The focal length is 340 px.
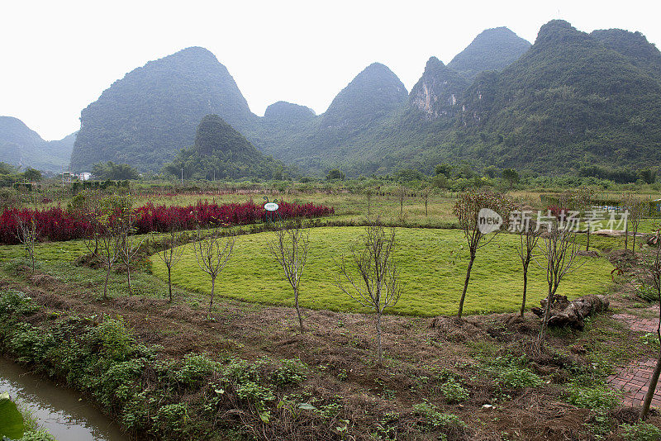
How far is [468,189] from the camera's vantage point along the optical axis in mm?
7570

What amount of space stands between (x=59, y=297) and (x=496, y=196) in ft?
32.9

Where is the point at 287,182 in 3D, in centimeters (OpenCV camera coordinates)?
(-570, -503, 4509)

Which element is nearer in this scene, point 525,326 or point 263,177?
point 525,326

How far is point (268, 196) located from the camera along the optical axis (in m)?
29.7

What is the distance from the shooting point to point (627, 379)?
5152 millimetres

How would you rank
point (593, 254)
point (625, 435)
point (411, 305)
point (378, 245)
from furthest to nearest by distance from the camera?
1. point (593, 254)
2. point (411, 305)
3. point (378, 245)
4. point (625, 435)

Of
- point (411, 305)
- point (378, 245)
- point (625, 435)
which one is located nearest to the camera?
point (625, 435)

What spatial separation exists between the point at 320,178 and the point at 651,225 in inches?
2148

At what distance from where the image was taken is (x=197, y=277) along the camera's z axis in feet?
33.8

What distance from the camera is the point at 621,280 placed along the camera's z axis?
1030 cm

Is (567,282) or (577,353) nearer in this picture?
(577,353)

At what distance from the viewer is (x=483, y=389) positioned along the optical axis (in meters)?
4.85

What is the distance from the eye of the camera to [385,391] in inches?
188

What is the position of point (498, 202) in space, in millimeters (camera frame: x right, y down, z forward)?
(3586, -379, 7184)

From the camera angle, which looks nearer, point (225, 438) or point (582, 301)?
point (225, 438)

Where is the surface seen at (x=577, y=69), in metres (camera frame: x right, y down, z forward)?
(52.34, -31.90, 71.25)

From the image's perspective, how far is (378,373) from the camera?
5117 mm

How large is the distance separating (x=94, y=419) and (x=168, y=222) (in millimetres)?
12927

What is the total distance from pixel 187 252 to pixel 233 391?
9880mm

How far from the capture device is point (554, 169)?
184ft

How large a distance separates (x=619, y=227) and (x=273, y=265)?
1823cm

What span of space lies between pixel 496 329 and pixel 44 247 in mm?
15005
